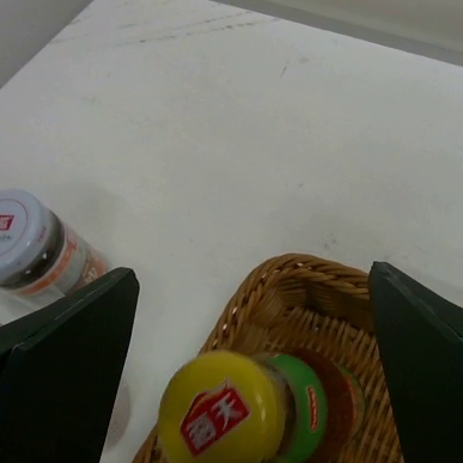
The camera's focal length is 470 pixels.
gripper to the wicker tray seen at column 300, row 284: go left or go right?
Hmm, right.
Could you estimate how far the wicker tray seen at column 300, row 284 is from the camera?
The depth is 290 millimetres.
